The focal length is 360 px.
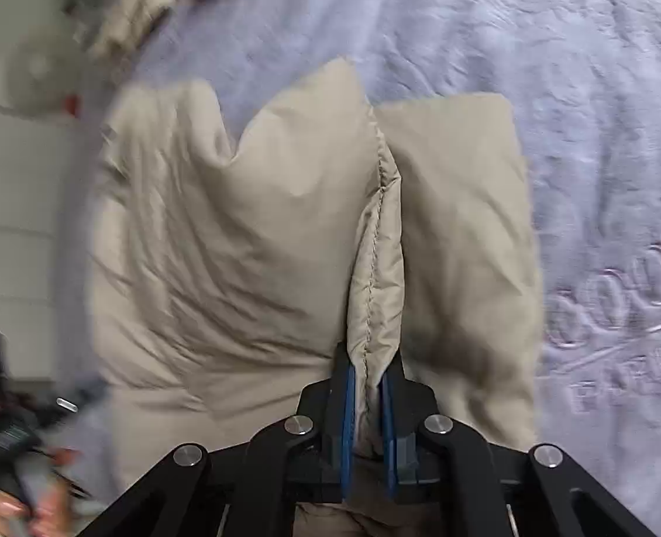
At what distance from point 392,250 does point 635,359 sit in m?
0.128

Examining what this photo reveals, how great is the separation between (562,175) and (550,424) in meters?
0.125

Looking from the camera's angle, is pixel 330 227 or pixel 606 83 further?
pixel 606 83

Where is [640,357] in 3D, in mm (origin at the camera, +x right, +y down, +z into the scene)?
(141, 43, 116)

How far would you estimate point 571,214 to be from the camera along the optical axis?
0.480ft

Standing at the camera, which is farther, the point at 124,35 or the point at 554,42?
the point at 124,35

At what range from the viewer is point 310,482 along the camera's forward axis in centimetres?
6.5

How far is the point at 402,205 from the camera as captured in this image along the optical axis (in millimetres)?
122

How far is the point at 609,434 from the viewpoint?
4.64 inches

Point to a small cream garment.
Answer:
(141, 0)

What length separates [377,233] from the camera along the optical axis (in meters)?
0.118

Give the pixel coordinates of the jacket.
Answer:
[234,229]

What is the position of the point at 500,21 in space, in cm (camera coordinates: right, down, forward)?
(10.3, -15.8, 17.0)

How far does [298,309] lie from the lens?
4.87 inches

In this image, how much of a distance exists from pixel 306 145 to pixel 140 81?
70.2 centimetres

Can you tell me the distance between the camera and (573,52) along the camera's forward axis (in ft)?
0.496

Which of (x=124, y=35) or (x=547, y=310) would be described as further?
(x=124, y=35)

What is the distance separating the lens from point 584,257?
14.1 centimetres

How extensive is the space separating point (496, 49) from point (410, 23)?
0.070 metres
